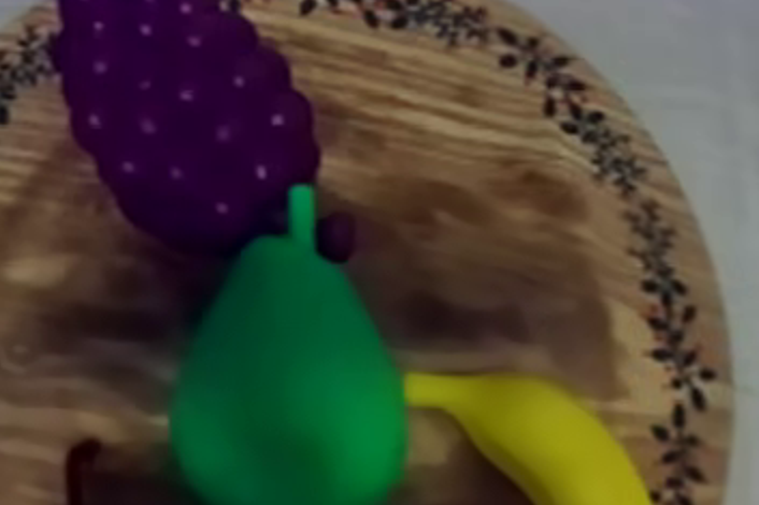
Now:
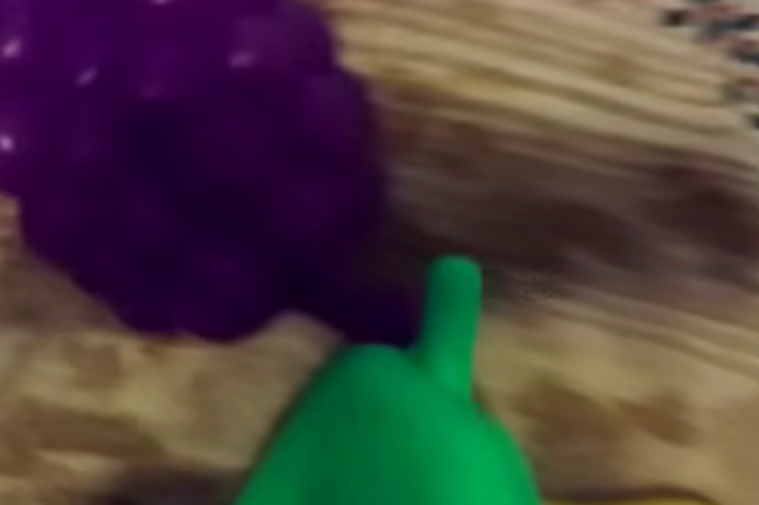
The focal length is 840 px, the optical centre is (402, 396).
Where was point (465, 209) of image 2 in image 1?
[368, 185]
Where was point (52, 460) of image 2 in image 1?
[91, 343]
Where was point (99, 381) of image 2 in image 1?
[126, 292]
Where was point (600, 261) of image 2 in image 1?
[458, 218]
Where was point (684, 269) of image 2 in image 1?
[516, 224]
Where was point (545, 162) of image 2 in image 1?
[420, 155]
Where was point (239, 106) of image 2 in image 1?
[235, 106]
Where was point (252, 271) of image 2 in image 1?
[239, 203]
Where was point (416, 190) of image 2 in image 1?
[336, 172]
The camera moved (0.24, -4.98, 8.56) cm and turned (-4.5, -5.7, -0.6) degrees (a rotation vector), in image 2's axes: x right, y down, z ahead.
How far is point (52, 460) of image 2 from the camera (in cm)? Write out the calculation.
In image 1: (91, 343)
Lens distortion: too large to triangulate
Estimated depth: about 16.2 cm
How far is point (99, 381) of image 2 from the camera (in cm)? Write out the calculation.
In image 1: (126, 292)
Lens distortion: too large to triangulate
Estimated depth: about 16.4 cm
